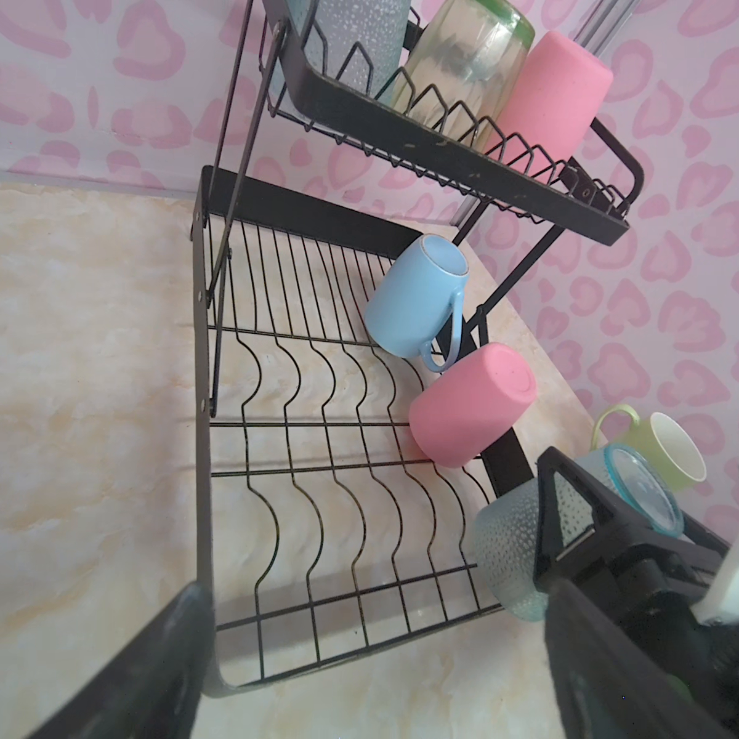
Operator: Do I correct left or right to get aligned with the light blue mug at 417,296?
Robot: right
Operator: Depth to the light blue mug at 417,296, please. (Unit: cm)
Robot: 40.4 centimetres
Operator: Which way is the dish rack at 335,524 from the gripper, left or right?
Robot: left
Operator: After a 8 centimetres push forward along its pointing axis, is the end effector still shy of the dish rack at 335,524? Answer yes or no.
Robot: yes
